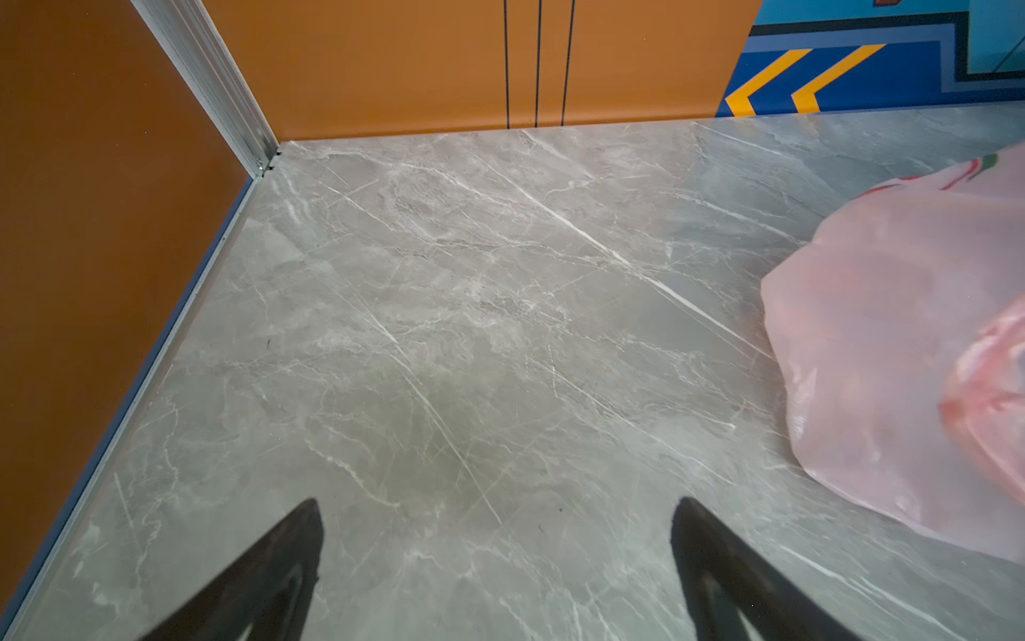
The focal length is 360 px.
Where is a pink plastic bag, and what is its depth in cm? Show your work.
Position in the image: (884, 299)
Endpoints: (893, 180), (893, 517)
Apparent span = 517 - 180 = 337 px
Actual span: about 17.6 cm
Depth = focal length * actual span / apparent span = 360 * 17.6 / 337 = 18.8 cm
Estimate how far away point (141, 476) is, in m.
0.253
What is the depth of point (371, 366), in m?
0.288
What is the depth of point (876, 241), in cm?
20.8
